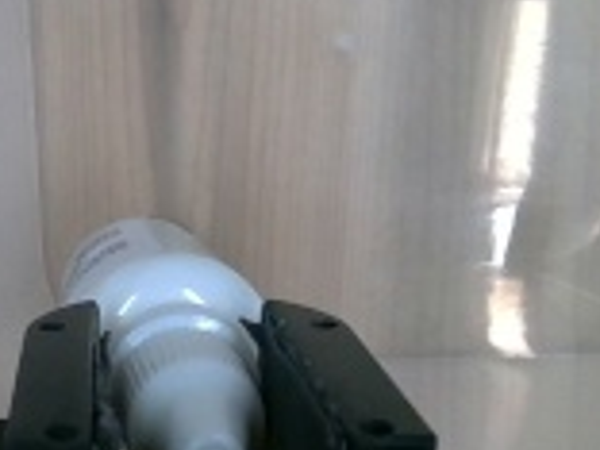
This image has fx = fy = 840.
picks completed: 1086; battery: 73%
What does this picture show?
A white bottle with a ridged cap sits between two black gripper fingers above a light wood-grain surface.
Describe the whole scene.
Two black gripper fingers are at the bottom of the view, on either side of a white plastic bottle. Behind it is a pale surface with a wood-grain pattern. Bright, glossy reflections show on the right side.
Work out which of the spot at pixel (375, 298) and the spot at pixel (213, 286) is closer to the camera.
the spot at pixel (213, 286)
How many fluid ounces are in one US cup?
There are 8 US fluid ounces in one US cup.
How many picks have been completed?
1086 picks
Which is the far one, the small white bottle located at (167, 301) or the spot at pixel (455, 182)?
the spot at pixel (455, 182)
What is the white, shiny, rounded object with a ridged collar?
A plastic bottle
